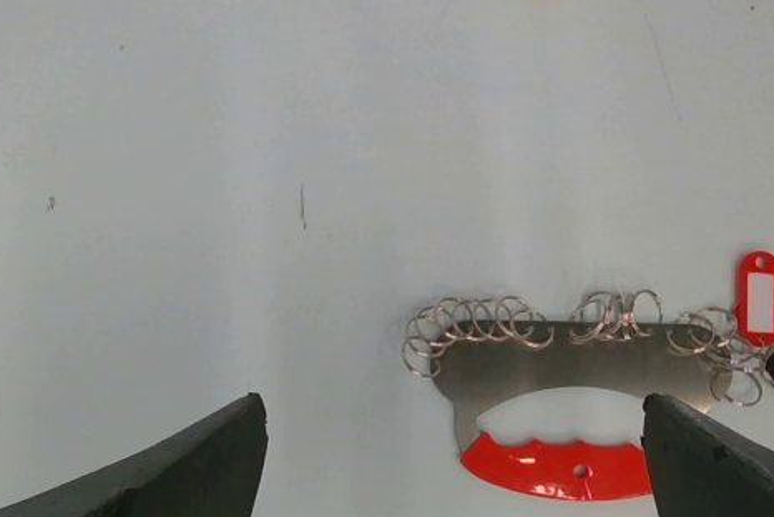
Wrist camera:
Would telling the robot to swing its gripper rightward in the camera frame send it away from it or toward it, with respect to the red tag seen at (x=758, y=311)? Toward it.
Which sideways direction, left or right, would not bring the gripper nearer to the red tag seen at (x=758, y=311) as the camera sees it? Left.
